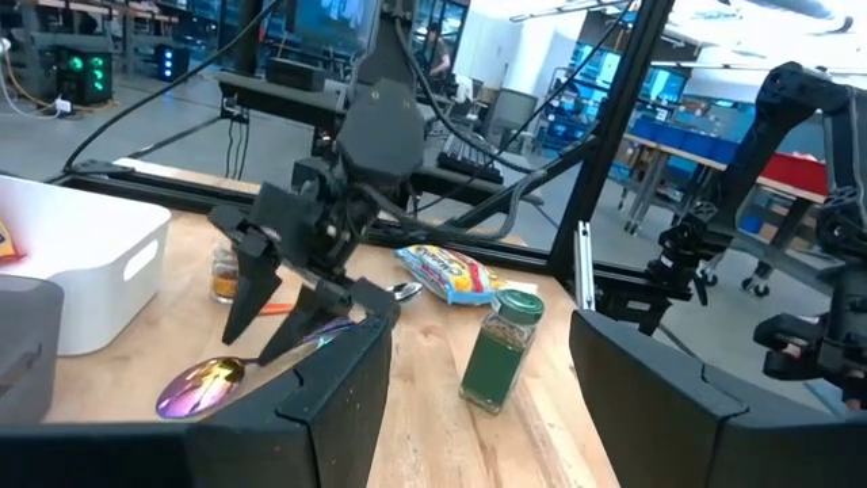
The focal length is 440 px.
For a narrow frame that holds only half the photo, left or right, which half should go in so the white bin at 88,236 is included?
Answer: left
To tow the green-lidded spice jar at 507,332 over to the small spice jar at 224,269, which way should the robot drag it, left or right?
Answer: left
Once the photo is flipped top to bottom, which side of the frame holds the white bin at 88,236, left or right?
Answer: left
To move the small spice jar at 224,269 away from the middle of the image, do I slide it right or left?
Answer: left
